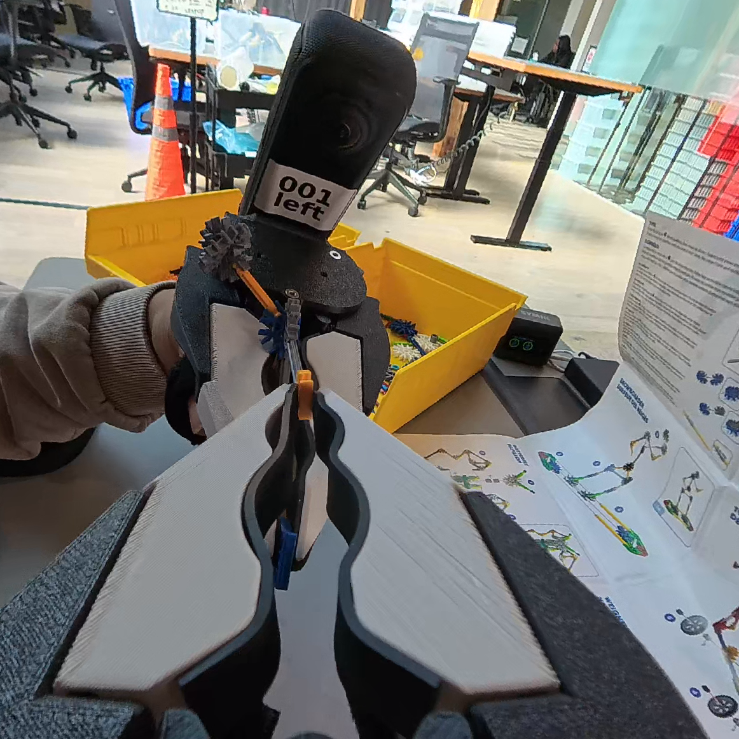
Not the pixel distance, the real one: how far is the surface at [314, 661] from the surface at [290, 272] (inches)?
9.7 in.
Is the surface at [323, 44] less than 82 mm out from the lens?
No.
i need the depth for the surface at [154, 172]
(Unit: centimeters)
261.7 cm.
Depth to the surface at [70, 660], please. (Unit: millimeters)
57 mm.
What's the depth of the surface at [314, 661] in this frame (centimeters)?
30.9 cm.
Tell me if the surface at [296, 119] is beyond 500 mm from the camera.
No.
